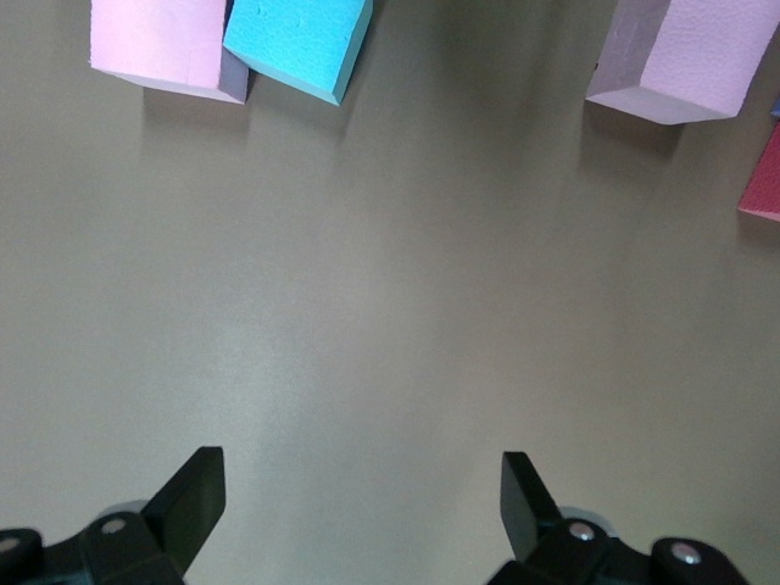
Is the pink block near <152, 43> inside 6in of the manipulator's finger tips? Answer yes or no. No.
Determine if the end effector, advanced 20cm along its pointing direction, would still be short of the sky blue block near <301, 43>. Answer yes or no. No.
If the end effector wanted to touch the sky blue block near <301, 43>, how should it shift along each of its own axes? Left by 1.4in, up by 7.2in and forward by 3.4in.
